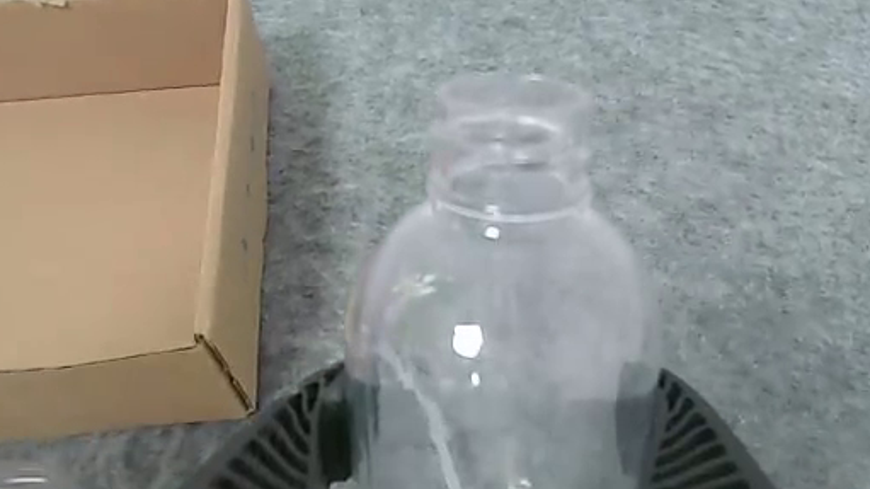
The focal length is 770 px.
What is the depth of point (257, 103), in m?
0.28
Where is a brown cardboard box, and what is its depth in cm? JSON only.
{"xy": [94, 121], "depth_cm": 30.4}
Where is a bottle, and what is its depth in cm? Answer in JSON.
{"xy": [503, 380], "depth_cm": 11.2}
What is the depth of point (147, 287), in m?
0.27
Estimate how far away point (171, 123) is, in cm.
30.1
